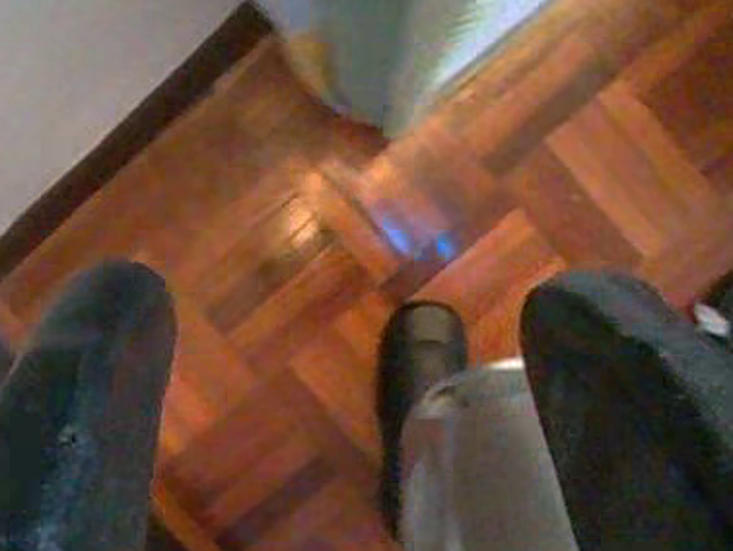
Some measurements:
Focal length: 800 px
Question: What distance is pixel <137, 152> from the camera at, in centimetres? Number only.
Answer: 61.2

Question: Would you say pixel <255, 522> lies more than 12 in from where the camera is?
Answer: yep

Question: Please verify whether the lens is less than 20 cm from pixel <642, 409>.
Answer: yep

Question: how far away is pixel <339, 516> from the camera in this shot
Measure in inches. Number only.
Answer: 26.6

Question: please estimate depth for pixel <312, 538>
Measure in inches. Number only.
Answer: 26.6

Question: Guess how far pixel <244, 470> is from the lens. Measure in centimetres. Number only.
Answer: 67.0

